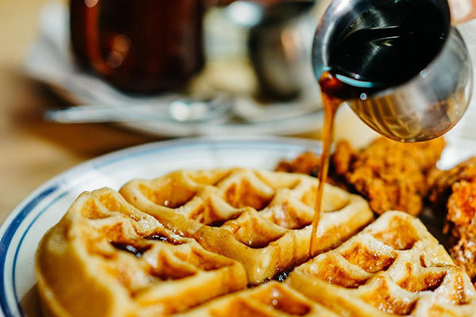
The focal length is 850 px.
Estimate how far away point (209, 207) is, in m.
0.457
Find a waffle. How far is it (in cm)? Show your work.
Pixel: (251, 214)
Edges: (124, 197), (370, 221)
Apparent size = sqrt((370 - 124)**2 + (221 - 197)**2) = 247 px
Actual size ~ 13.2 cm
Depth = focal length * actual size / apparent size = 850 * 13.2 / 247 = 45.4 cm
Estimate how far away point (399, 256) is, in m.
0.429
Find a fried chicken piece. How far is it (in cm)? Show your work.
Pixel: (389, 172)
Edges: (335, 169), (428, 174)
Apparent size = sqrt((428 - 335)**2 + (174 - 169)**2) = 93 px
Actual size ~ 5.5 cm
Depth = focal length * actual size / apparent size = 850 * 5.5 / 93 = 50.3 cm
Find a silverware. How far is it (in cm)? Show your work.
Pixel: (147, 112)
Edges: (45, 116), (231, 107)
Apparent size = sqrt((231 - 45)**2 + (116 - 107)**2) = 186 px
Actual size ~ 13.5 cm
Depth = focal length * actual size / apparent size = 850 * 13.5 / 186 = 61.7 cm
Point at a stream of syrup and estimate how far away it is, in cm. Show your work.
Pixel: (327, 143)
Edges: (312, 255), (332, 74)
Apparent size = sqrt((332 - 312)**2 + (255 - 74)**2) = 182 px
Actual size ~ 9.3 cm
Depth = focal length * actual size / apparent size = 850 * 9.3 / 182 = 43.4 cm
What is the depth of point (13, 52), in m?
0.758
